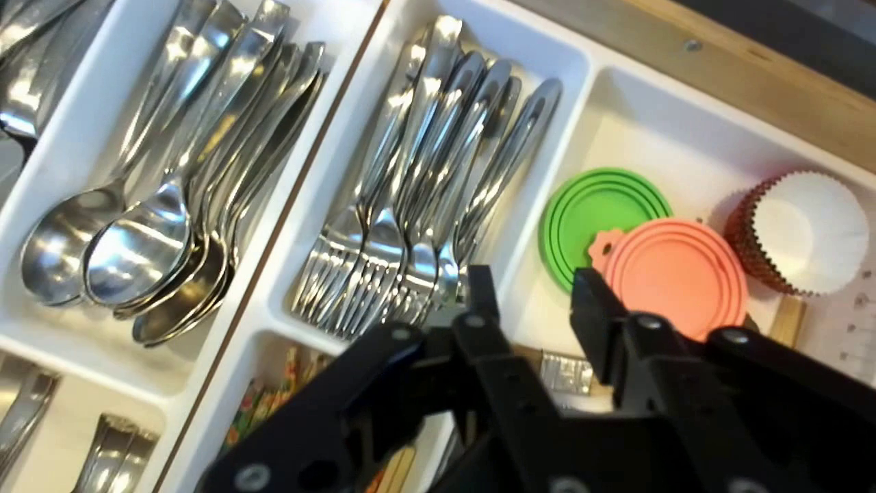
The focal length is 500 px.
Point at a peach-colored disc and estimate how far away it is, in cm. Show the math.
Position in the image: (674, 278)
Edges: (596, 234), (747, 305)
Span in pixels = sqrt((747 - 596)^2 + (305 - 234)^2) = 167 px
True span ≈ 10.2 cm
Depth = focal length * true span / span in pixels = 500 * 10.2 / 167 = 30.5 cm
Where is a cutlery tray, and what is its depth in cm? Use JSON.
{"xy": [575, 116], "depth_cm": 30.0}
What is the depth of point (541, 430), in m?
0.08
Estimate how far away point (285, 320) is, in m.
0.27
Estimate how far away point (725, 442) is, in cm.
7.9
